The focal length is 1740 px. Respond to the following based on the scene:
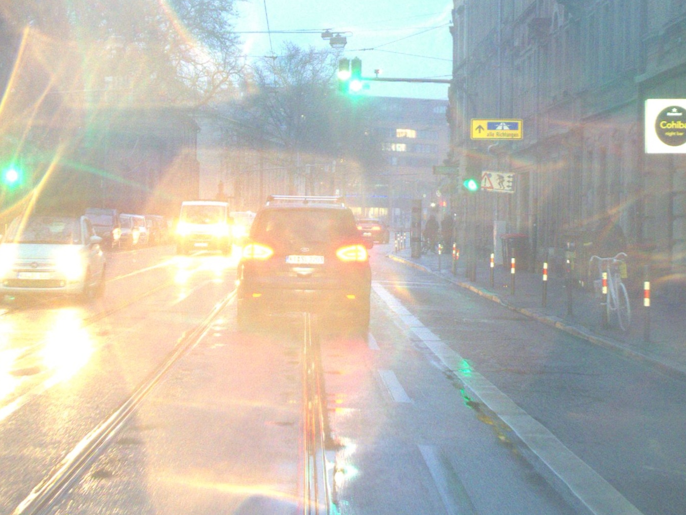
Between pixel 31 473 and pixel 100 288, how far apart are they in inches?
746

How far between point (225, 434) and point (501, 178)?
128ft

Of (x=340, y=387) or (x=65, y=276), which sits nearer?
(x=340, y=387)

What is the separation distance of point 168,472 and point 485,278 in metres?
35.2

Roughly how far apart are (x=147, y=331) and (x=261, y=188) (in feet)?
7.92

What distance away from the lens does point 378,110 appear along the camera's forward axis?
1784 inches

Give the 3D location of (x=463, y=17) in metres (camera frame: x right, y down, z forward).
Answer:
(3.12, -6.17, 44.95)

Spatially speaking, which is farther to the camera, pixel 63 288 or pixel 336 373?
pixel 63 288

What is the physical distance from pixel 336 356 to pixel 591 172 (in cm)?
2258

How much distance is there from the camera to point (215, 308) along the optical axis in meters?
22.9

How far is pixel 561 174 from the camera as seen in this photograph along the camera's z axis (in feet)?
165

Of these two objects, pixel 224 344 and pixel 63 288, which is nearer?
pixel 224 344

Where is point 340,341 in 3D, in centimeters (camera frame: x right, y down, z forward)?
(-4, 110, 2318)

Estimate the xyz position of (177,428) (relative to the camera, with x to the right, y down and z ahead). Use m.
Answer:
(-1.20, 1.24, 12.64)

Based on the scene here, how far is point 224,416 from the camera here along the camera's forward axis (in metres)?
13.4

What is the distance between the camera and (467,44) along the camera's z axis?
4497 centimetres

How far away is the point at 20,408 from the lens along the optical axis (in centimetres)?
1345

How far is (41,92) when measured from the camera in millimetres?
66704

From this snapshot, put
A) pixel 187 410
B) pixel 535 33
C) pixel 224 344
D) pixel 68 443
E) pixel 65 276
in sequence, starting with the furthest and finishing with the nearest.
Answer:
pixel 535 33 → pixel 65 276 → pixel 224 344 → pixel 187 410 → pixel 68 443

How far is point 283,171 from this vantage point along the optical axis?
22942mm

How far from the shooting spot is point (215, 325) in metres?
22.9

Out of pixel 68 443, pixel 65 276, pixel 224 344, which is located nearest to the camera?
pixel 68 443

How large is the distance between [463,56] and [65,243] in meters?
18.4
